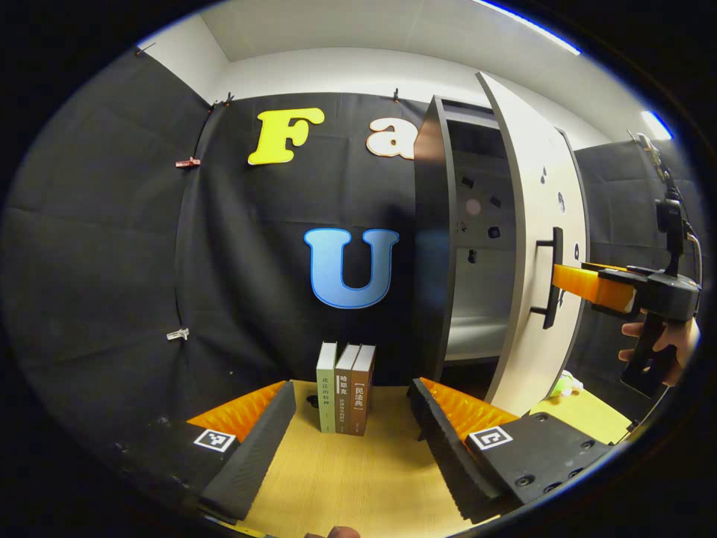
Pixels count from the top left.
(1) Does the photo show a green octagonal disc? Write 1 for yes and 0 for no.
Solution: 0
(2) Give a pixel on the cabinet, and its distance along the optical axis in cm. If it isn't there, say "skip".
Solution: x=432, y=246, 53.1 centimeters
